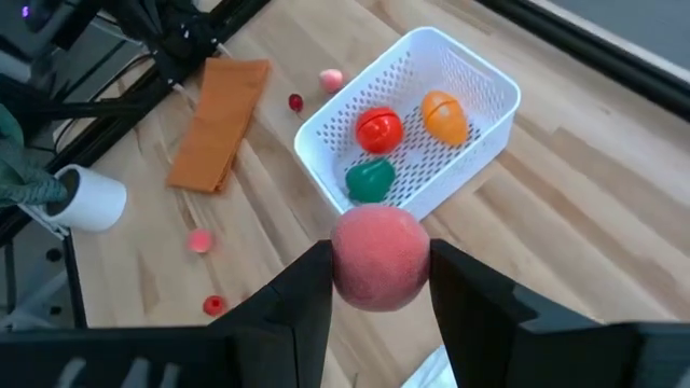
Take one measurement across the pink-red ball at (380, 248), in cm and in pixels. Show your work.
Real size ≈ 3.1 cm
Opposite edges: (380, 205), (380, 312)
Apparent size = 312 − 205 = 107 px
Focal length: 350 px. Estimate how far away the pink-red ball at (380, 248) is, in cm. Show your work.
Distance = focal length × real size ÷ apparent size = 350 × 3.1 ÷ 107 = 10.1 cm
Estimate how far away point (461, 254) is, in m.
0.093
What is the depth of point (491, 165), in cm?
37.8
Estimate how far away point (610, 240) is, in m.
0.314
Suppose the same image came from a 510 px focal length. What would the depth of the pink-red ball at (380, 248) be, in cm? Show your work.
Distance = focal length × real size ÷ apparent size = 510 × 3.1 ÷ 107 = 14.8 cm
